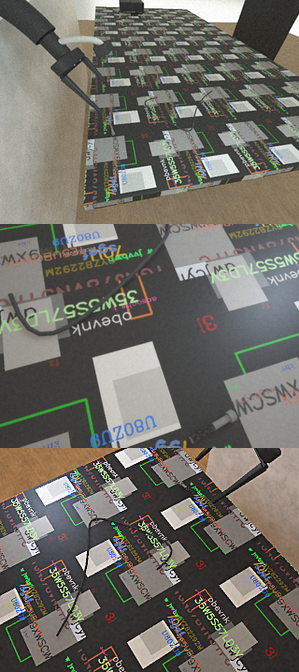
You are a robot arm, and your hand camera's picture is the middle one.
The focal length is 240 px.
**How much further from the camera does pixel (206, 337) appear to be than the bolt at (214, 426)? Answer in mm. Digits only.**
40

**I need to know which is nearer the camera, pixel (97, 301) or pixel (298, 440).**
pixel (298, 440)

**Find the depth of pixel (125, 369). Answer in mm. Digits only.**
215

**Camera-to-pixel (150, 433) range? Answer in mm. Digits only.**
193

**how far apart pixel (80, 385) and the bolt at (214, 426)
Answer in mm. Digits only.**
117

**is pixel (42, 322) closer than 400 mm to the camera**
yes

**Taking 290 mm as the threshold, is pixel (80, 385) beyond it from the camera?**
no

